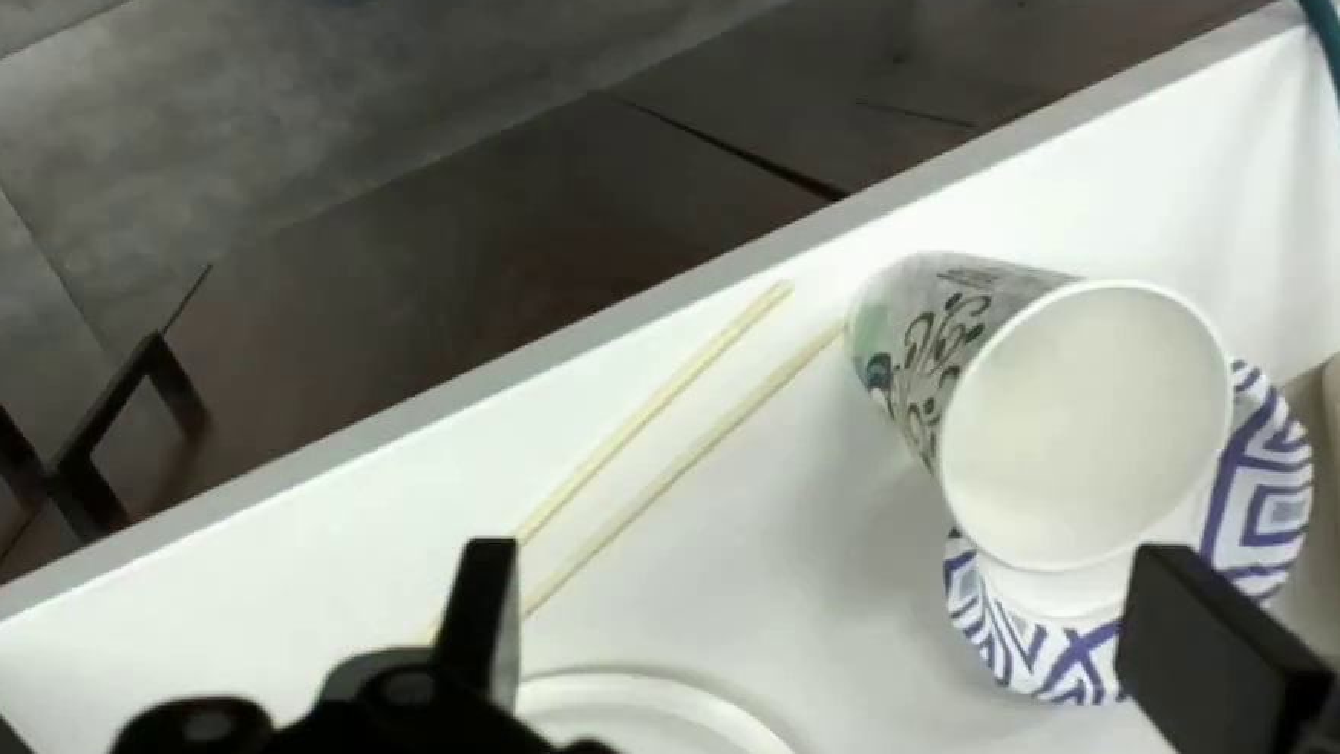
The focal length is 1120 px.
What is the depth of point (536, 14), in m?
1.155
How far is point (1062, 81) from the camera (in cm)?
48.2
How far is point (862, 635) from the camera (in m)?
0.467
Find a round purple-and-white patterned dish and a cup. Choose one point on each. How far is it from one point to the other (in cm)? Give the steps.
Round purple-and-white patterned dish: at (1045, 655), depth: about 45.5 cm
Cup: at (1045, 374), depth: about 35.5 cm
Offset across the image: about 11.2 cm
Depth offset = 45.5 - 35.5 = 10.0 cm
Total distance = sqrt(offset across the image^2 + depth offset^2) = sqrt(11.2^2 + 10.0^2) = 15.0 cm
